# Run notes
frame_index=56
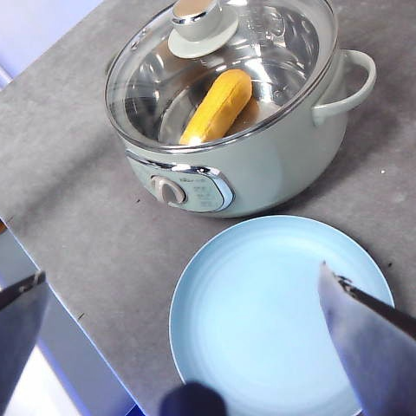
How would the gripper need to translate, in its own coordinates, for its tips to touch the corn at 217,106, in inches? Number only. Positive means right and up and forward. 1.3, 0.8, 12.8
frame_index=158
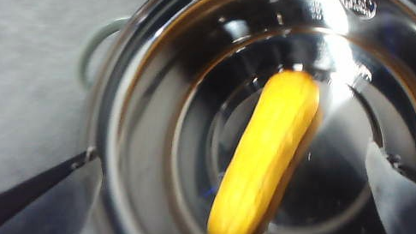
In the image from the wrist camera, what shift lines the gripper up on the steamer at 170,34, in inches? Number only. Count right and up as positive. -1.8, 0.3
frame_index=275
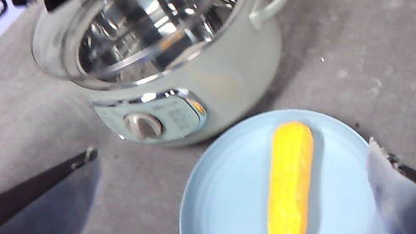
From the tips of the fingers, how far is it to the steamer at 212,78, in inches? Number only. 9.9
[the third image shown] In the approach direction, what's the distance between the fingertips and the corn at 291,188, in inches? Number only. 6.8
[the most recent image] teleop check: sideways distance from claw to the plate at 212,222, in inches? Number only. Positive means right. -0.9
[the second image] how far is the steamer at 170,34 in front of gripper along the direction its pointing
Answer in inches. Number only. 5.9
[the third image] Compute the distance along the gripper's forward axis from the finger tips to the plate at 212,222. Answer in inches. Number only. 7.7
